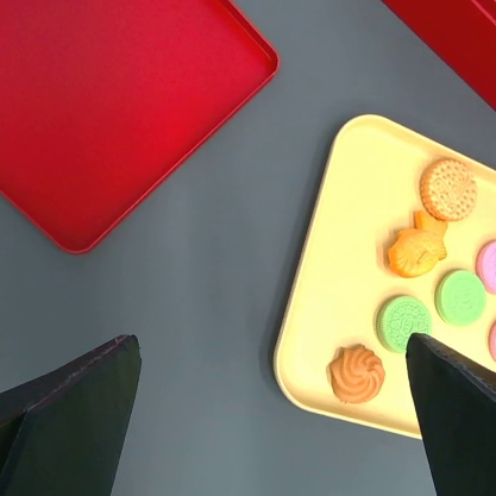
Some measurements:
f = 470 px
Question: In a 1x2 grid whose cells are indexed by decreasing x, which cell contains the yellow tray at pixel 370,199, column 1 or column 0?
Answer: Column 0

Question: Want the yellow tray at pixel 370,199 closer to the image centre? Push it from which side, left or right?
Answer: Right

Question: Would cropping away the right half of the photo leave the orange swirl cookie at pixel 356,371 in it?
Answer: No

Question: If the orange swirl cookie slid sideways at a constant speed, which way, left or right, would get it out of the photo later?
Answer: Left

